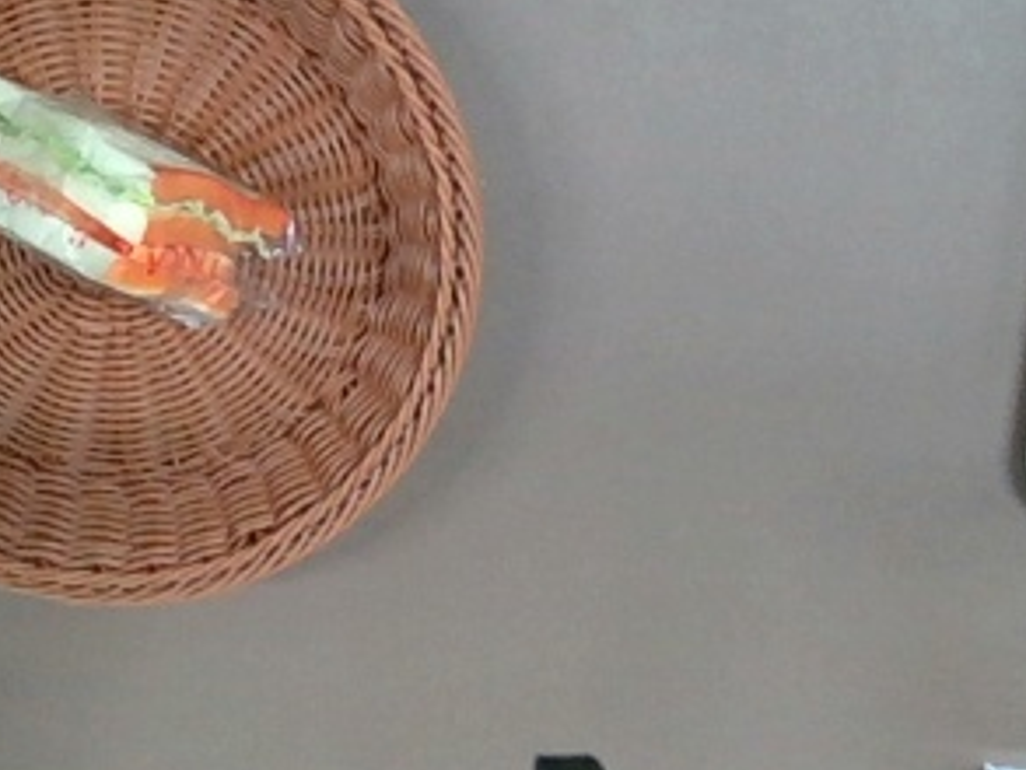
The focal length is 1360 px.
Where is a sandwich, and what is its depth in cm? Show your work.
Position in the image: (96, 187)
Endpoints: (62, 264), (129, 129)
Size in pixels = √((129 − 62)² + (264 − 129)²) = 151 px
Real size ≈ 5.5 cm
Distance = focal length × real size / size in pixels = 1360 × 5.5 / 151 = 49.5 cm
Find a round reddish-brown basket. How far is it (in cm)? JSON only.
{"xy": [246, 519], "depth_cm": 56.9}
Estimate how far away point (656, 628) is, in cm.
61.3
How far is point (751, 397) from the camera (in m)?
0.591
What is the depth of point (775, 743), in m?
0.623
